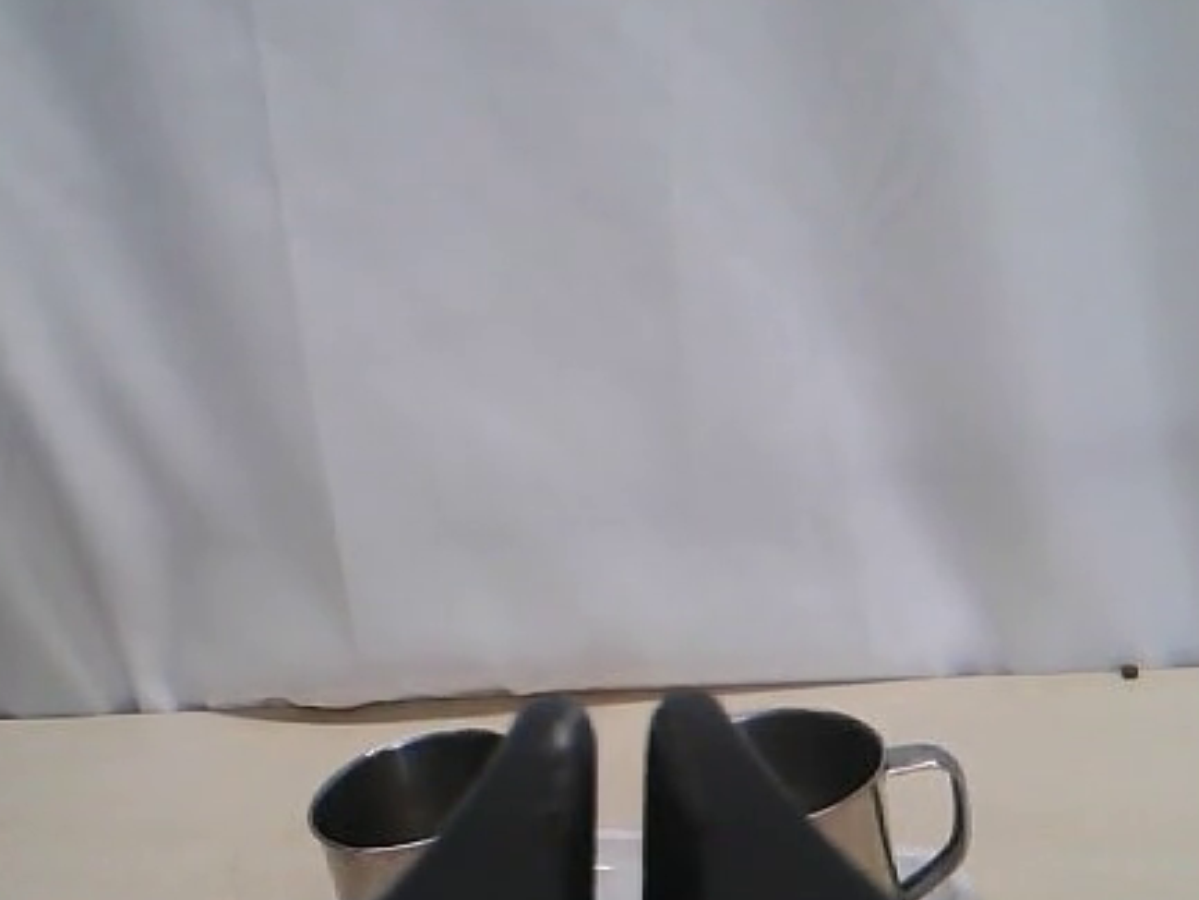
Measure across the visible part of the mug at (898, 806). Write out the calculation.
Actual size ≈ 7.9 cm
Edge pixels: (792, 709), (960, 862)
Apparent size = √((960 - 792)² + (862 - 709)²) = 227 px
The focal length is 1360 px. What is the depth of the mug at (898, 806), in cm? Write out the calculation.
Depth = focal length × actual size / apparent size = 1360 × 7.9 / 227 = 47.3 cm
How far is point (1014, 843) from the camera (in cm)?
54.4
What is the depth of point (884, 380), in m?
0.65
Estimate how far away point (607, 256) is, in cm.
66.2
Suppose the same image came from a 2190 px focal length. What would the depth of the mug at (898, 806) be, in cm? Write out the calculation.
Depth = focal length × actual size / apparent size = 2190 × 7.9 / 227 = 76.2 cm
